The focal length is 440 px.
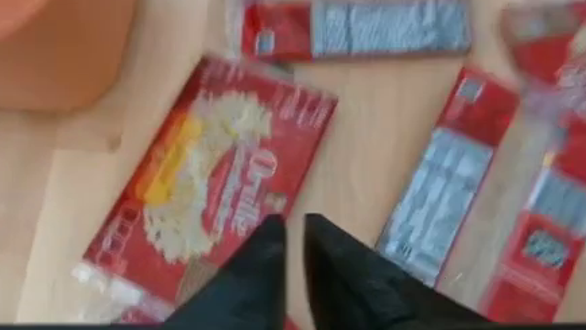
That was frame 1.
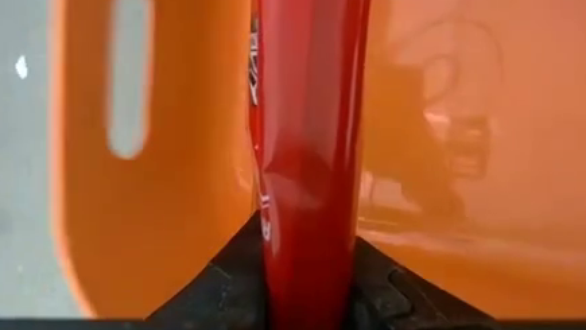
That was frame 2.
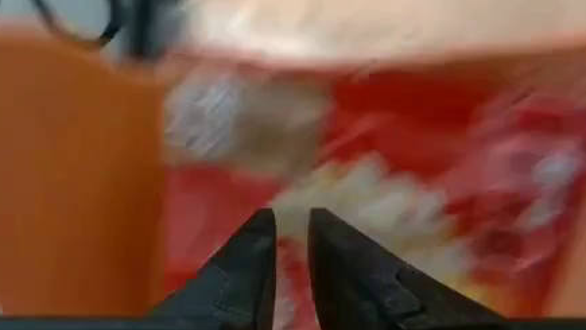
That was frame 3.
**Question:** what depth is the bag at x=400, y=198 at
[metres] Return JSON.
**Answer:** {"answer_m": 0.153}

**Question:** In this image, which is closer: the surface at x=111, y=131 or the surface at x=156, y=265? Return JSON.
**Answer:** {"answer": "surface at x=111, y=131"}

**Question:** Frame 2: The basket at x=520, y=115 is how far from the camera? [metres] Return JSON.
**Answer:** {"answer_m": 0.198}

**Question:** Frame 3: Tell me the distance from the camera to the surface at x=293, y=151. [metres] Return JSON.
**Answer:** {"answer_m": 0.160}

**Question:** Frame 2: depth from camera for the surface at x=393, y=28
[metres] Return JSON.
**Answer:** {"answer_m": 0.197}

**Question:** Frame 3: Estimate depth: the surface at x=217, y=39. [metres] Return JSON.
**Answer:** {"answer_m": 0.182}

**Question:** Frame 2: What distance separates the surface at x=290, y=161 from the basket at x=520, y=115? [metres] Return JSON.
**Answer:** {"answer_m": 0.173}

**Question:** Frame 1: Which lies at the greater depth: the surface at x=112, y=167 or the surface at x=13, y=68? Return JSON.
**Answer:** {"answer": "surface at x=112, y=167"}

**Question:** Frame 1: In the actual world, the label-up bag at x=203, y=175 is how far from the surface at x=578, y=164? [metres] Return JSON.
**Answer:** {"answer_m": 0.229}

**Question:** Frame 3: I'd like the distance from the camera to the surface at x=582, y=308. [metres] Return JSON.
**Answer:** {"answer_m": 0.149}

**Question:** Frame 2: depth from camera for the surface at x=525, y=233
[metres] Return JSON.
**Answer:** {"answer_m": 0.209}

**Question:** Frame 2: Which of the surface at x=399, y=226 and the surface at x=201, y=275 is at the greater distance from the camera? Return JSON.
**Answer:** {"answer": "surface at x=399, y=226"}

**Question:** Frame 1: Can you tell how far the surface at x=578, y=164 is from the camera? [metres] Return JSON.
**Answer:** {"answer_m": 0.280}

